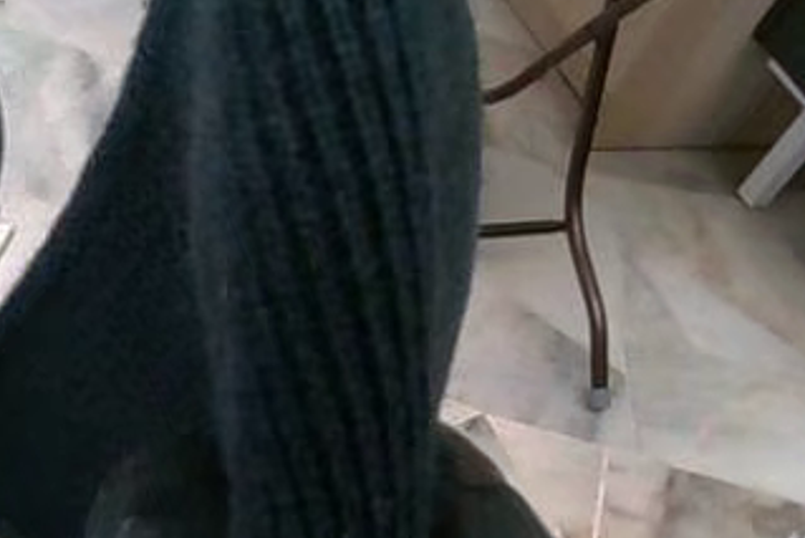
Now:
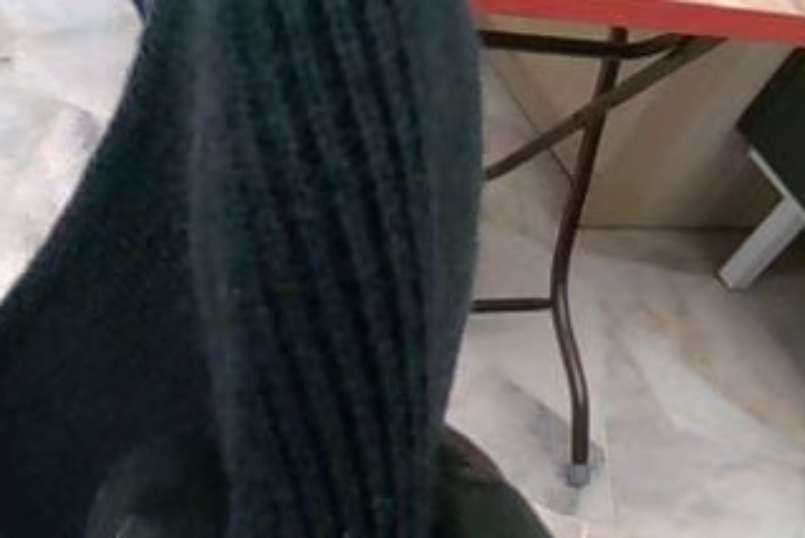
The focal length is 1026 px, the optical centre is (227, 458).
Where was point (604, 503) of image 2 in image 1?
[625, 428]
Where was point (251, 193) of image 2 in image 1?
on the gripper
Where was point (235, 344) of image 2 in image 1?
on the gripper
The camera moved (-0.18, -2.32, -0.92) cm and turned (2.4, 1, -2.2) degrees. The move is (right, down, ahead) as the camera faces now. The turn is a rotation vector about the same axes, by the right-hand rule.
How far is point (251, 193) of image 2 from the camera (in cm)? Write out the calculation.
Same point in image 1: it moves with the camera, so can't triangulate
Estimated depth ≈ 6.1 cm
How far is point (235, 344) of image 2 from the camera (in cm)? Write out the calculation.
Same point in image 1: it moves with the camera, so can't triangulate
Estimated depth ≈ 6.1 cm
